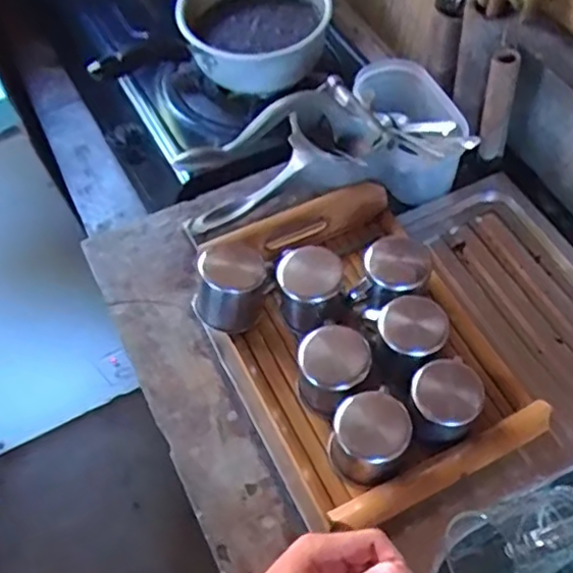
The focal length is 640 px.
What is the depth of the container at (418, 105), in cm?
76.2
